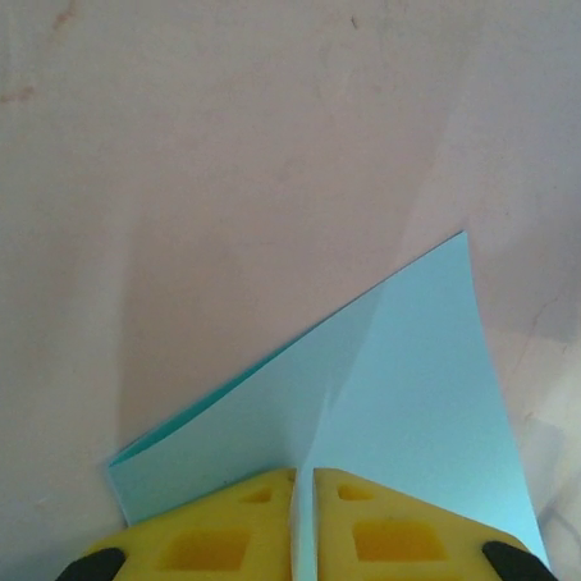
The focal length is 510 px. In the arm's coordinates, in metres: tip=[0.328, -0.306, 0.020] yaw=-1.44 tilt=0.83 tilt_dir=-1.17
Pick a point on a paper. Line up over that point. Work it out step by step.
Paper: pixel (385, 396)
Spot straight below the gripper: (289, 486)
Offset right in the picture ~ 0.030 m
Offset up in the picture ~ 0.008 m
Picture right, in the arm's axes = (cos(yaw), sin(yaw)) = (cos(-1.44), sin(-1.44)) = (0.130, -0.991)
Picture up, in the arm's axes = (-sin(yaw), cos(yaw)) = (0.991, 0.130)
Move = offset right * picture right + offset up * picture up = 0.030 * (0.130, -0.991) + 0.008 * (0.991, 0.130) = (0.012, -0.029) m
New position = tip + move = (0.328, -0.306) + (0.012, -0.029) = (0.340, -0.335) m
Distance to move = sqrt(0.012**2 + (-0.029)**2) = 0.031 m
Lined up to begin with (within 0.02 m)? 0.031 >= 0.02, so no
